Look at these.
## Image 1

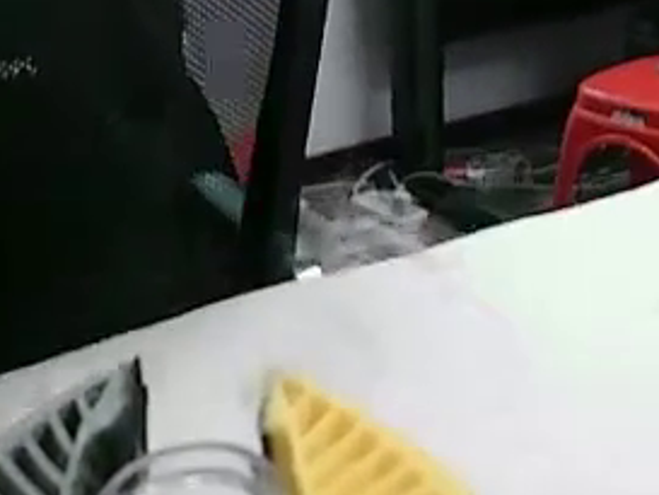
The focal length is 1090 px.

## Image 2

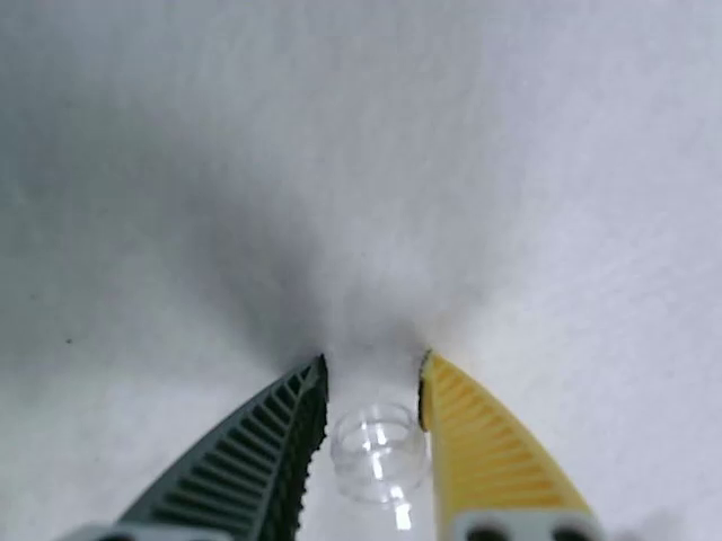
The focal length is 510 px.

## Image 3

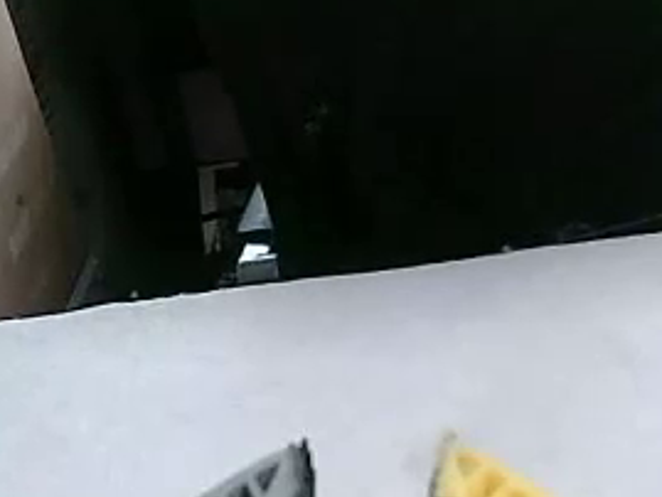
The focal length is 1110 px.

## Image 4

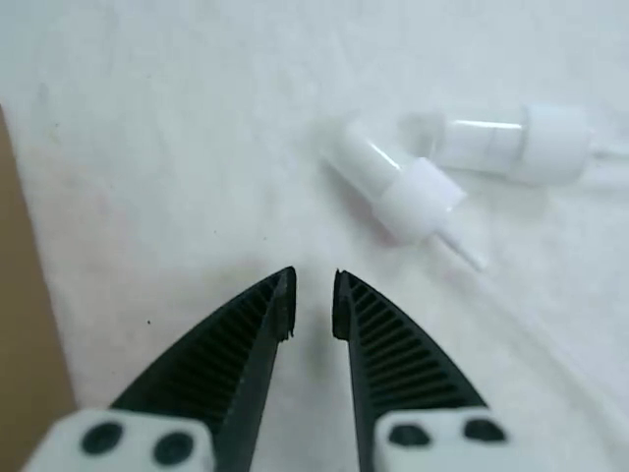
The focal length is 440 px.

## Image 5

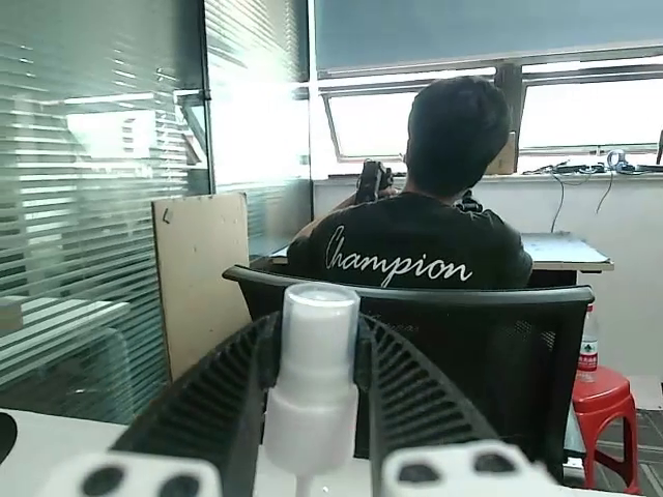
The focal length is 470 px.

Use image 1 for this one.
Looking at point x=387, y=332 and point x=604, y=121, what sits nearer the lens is point x=387, y=332.
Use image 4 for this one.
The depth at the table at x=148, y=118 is 160 mm.
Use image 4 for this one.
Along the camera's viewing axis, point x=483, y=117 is 131 mm out.
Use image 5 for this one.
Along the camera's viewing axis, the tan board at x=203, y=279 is 1251 mm out.
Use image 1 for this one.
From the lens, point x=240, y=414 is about 427 mm away.
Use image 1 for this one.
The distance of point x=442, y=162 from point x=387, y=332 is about 2133 mm.
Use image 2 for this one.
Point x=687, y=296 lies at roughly 131 mm from the camera.
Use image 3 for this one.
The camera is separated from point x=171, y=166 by 1998 mm.
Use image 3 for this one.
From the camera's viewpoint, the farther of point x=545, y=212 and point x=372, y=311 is point x=545, y=212.
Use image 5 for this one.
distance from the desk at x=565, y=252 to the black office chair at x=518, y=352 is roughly 1028 mm
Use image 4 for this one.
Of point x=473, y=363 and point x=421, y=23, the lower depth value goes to point x=473, y=363.
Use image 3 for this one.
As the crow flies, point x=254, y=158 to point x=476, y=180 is 138 mm.
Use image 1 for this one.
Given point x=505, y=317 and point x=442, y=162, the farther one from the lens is point x=442, y=162.
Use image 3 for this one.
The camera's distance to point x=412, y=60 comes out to 601 mm.
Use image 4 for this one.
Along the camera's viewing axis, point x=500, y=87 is 151 mm out.
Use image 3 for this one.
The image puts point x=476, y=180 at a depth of 658 mm.
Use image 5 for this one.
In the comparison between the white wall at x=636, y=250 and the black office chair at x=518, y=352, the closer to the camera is the black office chair.
